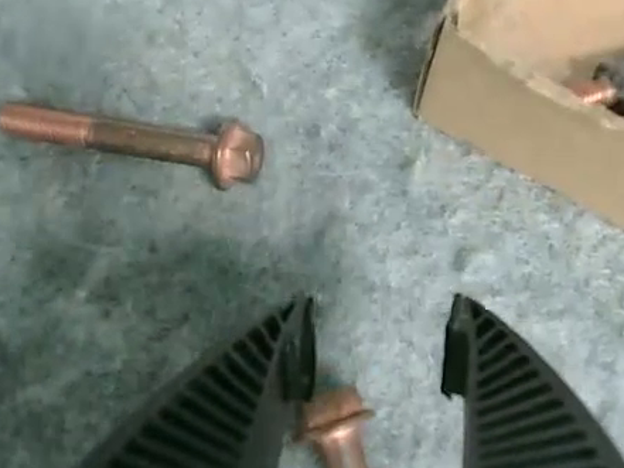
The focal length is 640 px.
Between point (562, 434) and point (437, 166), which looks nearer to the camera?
point (562, 434)

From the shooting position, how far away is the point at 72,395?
16.3 cm

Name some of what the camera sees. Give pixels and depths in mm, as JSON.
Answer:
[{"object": "box", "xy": [562, 140], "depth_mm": 157}, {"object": "bolt", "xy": [130, 137], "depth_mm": 179}]

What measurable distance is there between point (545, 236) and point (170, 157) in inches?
4.25

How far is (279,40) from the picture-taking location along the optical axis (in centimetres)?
19.8

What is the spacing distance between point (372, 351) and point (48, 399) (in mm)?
79

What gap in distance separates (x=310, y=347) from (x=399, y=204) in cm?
6.7

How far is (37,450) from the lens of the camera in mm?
159

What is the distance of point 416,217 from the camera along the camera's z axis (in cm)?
17.9

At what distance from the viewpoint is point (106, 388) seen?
16.3 centimetres

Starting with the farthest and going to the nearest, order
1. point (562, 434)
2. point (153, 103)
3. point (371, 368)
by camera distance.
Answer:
point (153, 103), point (371, 368), point (562, 434)

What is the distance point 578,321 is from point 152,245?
0.12 m

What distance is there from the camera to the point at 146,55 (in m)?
0.20

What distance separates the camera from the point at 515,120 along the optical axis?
16.1 cm

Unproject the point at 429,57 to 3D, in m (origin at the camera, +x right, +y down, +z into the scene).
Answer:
(0.030, -0.046, 0.162)

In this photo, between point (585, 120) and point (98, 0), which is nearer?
point (585, 120)

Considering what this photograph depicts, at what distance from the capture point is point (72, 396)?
0.16m

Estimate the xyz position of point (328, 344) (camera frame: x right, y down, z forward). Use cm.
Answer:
(0.5, 2.9, 16.8)
